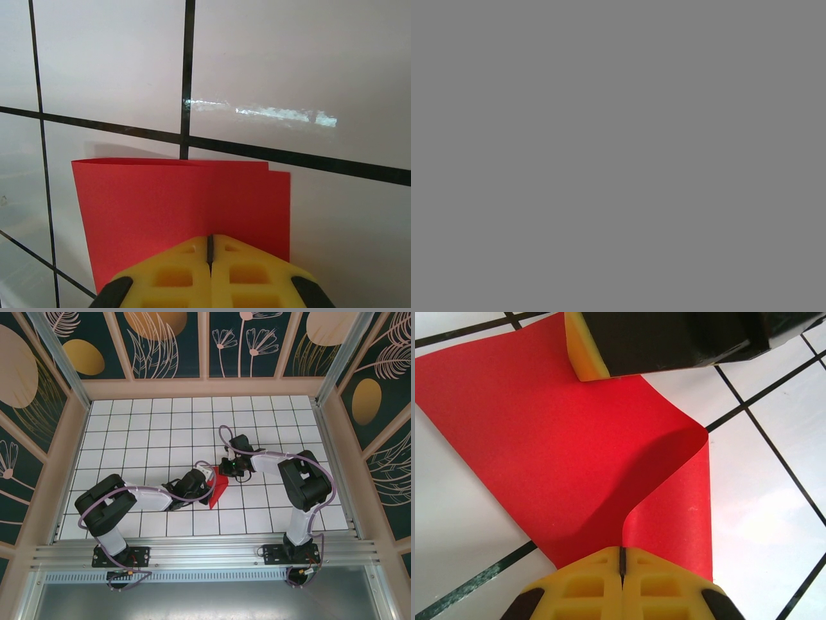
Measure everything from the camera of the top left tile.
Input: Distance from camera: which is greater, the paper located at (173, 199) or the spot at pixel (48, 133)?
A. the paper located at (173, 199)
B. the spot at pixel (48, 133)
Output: B
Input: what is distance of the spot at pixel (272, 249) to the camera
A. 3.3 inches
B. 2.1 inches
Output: A
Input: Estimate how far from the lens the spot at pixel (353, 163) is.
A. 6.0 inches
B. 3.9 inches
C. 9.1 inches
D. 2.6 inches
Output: D
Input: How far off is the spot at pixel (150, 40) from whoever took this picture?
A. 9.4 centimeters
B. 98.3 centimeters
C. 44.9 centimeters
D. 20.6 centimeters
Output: A
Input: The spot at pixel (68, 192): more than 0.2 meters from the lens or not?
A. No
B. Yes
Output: A
